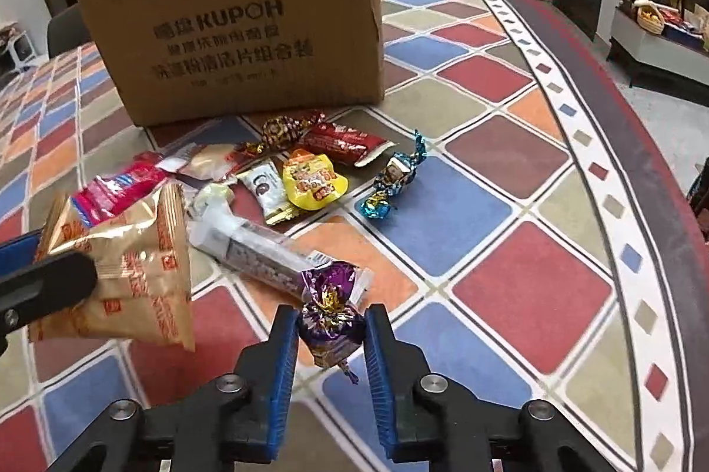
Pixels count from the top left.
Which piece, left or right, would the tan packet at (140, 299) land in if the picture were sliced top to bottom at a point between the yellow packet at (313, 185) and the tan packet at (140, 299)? left
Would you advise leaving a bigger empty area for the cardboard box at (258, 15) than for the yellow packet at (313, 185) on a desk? yes
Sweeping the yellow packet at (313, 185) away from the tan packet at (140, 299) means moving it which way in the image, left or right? right
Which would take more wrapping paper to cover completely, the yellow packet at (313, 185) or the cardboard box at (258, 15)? the cardboard box
